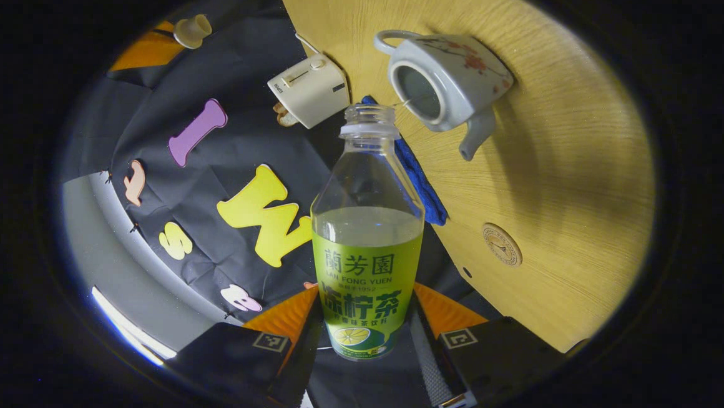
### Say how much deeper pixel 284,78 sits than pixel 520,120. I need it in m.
Around 0.187 m, I think.

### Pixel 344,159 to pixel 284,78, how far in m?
They're about 0.351 m apart.

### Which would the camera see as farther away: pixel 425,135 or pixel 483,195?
The farther one is pixel 425,135.

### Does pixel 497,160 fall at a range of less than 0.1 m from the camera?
Nope

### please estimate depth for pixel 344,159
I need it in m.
Estimated at 0.099 m.

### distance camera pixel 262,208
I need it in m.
0.602 m.

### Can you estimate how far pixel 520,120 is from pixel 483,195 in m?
approx 0.164 m

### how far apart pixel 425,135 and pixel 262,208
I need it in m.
The distance is about 0.552 m.

